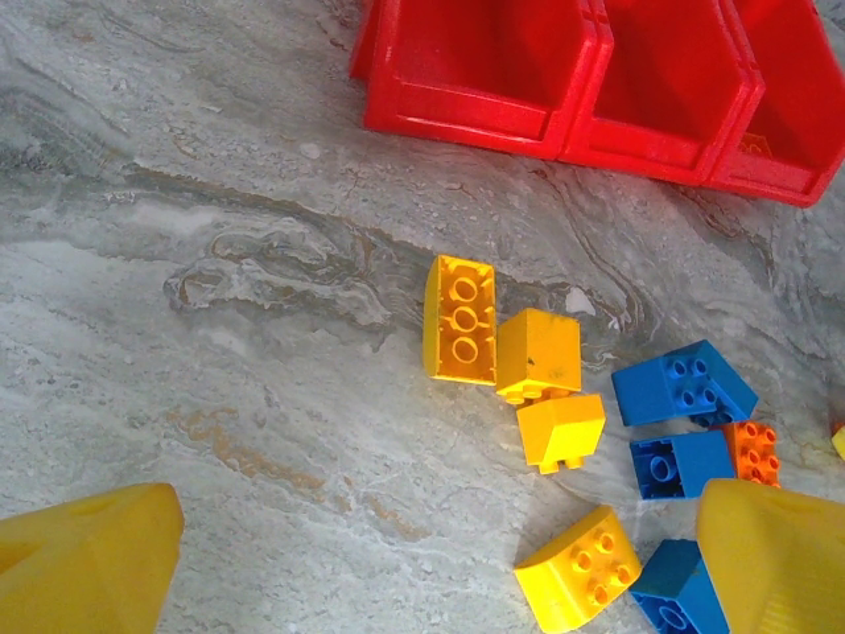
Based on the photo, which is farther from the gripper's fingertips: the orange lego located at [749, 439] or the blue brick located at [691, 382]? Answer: The orange lego
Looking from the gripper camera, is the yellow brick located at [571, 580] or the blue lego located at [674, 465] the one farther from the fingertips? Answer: The blue lego
